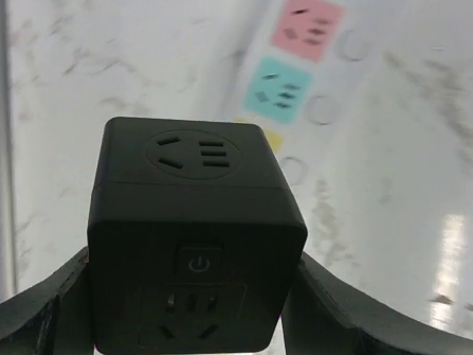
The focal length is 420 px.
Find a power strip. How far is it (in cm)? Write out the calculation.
Location: (334, 6)
Edge pixels: (260, 24), (368, 71)
Size in the image = √((368 - 260)² + (71 - 24)²) = 118 px
Actual size ≈ 7.2 cm
Depth = focal length × actual size / size in the image = 420 × 7.2 / 118 = 25.6 cm
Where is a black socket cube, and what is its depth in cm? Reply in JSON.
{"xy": [198, 233], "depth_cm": 10.6}
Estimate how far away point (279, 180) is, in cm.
12.4
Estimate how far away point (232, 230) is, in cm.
10.6
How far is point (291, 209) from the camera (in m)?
0.113
